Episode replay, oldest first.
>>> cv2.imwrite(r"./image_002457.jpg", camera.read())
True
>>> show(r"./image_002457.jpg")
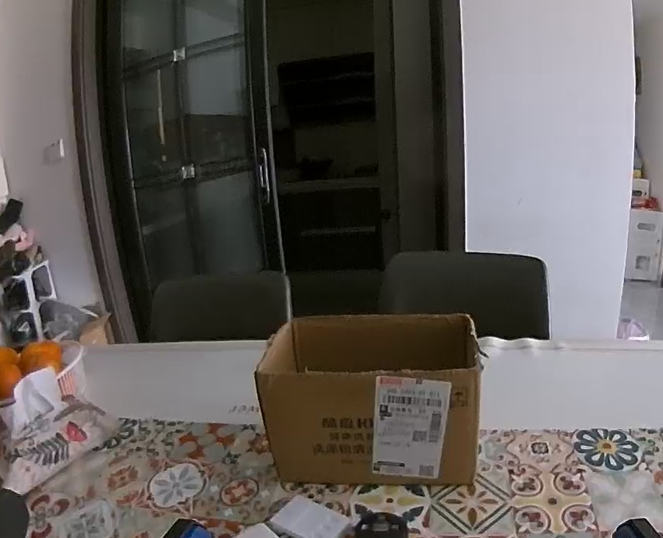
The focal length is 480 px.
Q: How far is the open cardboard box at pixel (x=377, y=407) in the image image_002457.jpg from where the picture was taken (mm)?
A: 466
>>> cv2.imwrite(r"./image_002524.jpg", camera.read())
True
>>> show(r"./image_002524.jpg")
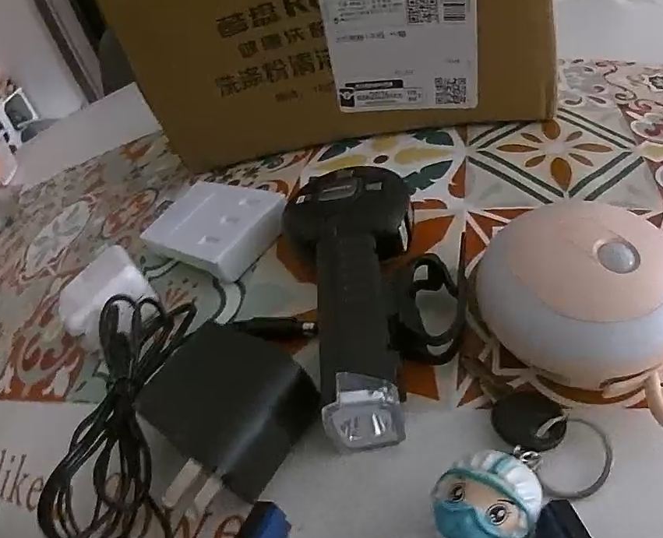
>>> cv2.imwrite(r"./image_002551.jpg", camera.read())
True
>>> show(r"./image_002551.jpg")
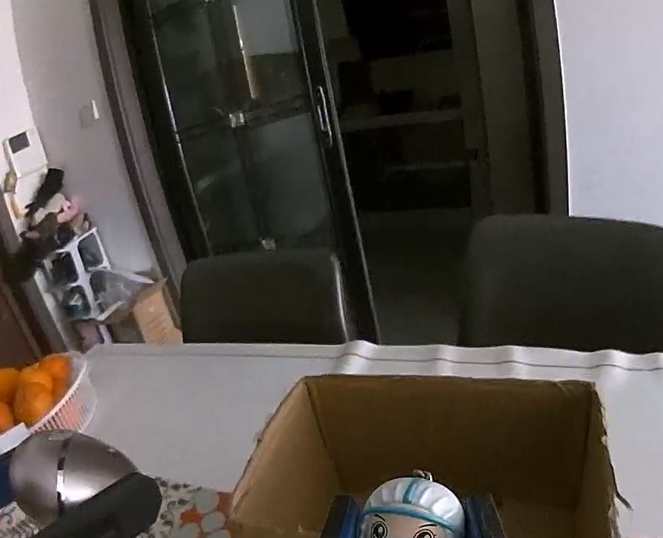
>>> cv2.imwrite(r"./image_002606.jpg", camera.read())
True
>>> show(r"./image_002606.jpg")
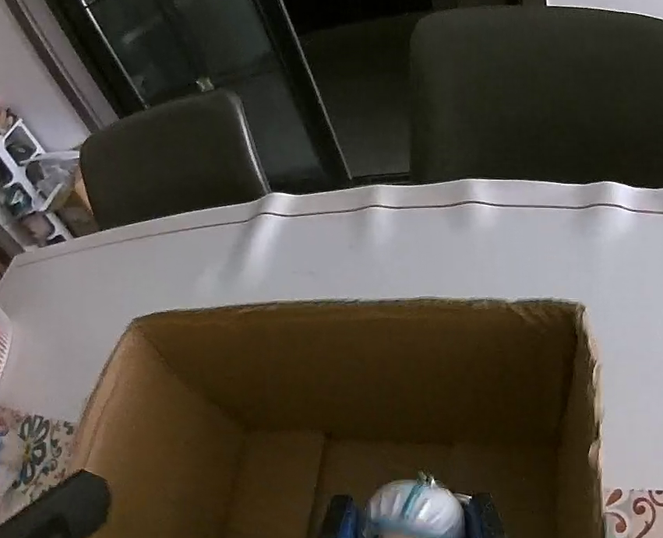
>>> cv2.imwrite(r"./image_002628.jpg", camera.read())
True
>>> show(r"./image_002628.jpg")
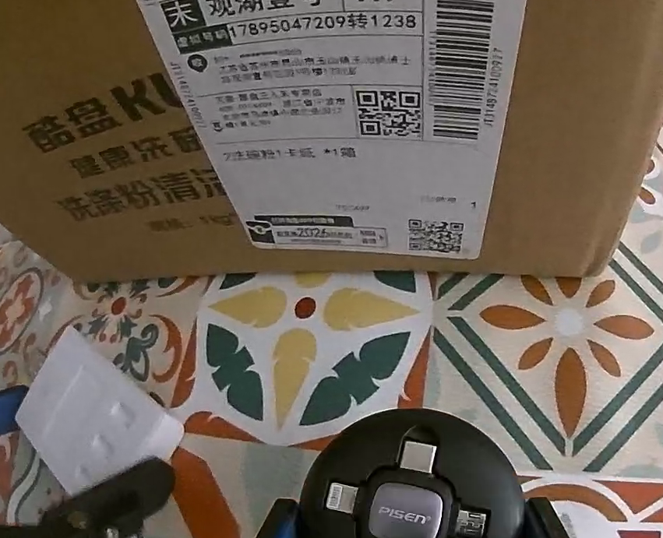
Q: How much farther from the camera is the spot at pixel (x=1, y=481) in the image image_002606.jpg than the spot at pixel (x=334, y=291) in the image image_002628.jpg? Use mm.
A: 241
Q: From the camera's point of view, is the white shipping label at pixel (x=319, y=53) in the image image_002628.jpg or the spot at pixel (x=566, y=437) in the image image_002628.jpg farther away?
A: spot at pixel (x=566, y=437) in the image image_002628.jpg
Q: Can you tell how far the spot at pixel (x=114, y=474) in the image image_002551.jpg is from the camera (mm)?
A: 137
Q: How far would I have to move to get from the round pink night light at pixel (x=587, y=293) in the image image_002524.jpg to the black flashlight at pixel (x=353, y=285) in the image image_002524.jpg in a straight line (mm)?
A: 71
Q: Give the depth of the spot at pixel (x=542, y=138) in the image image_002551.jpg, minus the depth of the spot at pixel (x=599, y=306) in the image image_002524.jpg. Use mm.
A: 1172
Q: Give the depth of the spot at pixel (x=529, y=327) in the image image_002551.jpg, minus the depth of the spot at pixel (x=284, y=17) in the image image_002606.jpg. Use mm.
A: -586
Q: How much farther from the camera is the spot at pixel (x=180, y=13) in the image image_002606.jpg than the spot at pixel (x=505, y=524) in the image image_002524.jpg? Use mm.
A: 1308
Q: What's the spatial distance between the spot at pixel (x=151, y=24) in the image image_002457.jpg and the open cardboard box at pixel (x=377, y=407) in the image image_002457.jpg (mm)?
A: 1997
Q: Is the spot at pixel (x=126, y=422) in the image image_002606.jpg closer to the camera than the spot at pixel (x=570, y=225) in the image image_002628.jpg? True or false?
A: False
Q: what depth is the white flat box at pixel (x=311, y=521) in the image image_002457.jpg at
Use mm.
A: 444
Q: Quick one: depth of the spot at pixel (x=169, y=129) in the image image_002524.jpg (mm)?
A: 282
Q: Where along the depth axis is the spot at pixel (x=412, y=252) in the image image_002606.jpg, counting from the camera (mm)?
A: 429
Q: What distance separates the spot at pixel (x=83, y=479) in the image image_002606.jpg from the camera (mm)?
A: 120
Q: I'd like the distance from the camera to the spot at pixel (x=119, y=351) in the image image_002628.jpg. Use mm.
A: 191
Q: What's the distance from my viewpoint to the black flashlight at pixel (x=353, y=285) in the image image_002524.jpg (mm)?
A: 152
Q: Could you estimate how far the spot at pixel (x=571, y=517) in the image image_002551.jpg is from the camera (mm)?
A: 323
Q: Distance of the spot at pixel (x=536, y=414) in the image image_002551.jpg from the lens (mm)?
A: 309
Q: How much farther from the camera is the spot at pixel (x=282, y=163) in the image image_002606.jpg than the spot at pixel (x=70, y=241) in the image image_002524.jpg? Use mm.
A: 1512
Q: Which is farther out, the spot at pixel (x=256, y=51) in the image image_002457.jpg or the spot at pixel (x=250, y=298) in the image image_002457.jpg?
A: spot at pixel (x=256, y=51) in the image image_002457.jpg
